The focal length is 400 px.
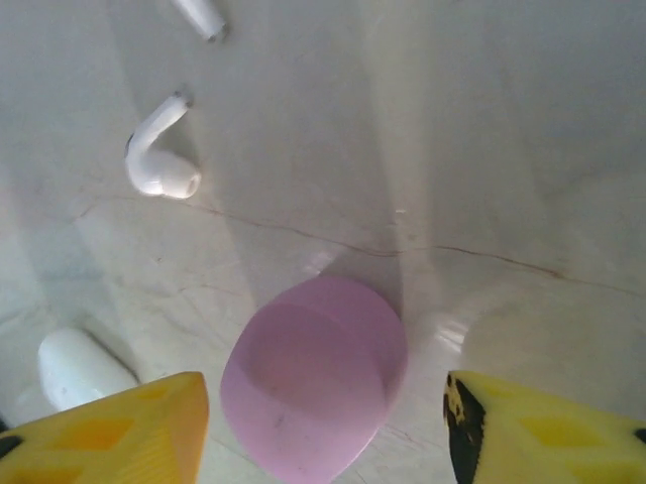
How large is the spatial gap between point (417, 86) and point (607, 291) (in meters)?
0.057

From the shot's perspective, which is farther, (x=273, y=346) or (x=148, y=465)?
(x=273, y=346)

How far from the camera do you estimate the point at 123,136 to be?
14.1 centimetres

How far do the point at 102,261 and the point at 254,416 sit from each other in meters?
0.117

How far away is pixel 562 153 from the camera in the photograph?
0.248 feet

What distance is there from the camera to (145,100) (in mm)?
131

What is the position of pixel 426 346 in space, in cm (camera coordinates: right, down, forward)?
(2.8, 2.7, 10.2)

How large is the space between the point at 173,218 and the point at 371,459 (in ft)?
0.340

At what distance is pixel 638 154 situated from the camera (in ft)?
0.229

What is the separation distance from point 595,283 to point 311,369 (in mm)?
60

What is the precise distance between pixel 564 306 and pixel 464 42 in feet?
0.191

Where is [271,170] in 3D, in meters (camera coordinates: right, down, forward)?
(-0.013, -0.020, 0.112)

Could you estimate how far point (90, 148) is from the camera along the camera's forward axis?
0.506 feet

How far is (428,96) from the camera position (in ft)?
0.280

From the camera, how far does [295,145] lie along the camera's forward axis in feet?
0.347

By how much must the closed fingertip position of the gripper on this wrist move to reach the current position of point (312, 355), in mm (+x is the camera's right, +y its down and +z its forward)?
(-3, -11, -8)

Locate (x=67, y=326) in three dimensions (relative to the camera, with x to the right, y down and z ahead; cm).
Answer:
(-13.3, 4.4, 20.8)

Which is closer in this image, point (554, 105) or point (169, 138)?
point (554, 105)

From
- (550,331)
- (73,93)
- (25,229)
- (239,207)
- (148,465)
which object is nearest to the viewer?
(148,465)

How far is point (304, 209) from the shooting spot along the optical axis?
110mm

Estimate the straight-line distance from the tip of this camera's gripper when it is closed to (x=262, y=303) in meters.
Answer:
0.043

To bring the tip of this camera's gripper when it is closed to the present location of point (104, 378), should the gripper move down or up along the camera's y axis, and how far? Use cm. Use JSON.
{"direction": "down", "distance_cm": 2.5}

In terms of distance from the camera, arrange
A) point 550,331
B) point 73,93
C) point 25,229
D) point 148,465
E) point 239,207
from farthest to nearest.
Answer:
1. point 25,229
2. point 73,93
3. point 239,207
4. point 550,331
5. point 148,465

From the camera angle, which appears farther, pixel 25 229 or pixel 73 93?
pixel 25 229

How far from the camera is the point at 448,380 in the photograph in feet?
0.295

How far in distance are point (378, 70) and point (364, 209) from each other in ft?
0.107

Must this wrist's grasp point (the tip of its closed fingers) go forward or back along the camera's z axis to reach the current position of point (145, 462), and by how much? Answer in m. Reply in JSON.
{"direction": "back", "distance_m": 0.029}
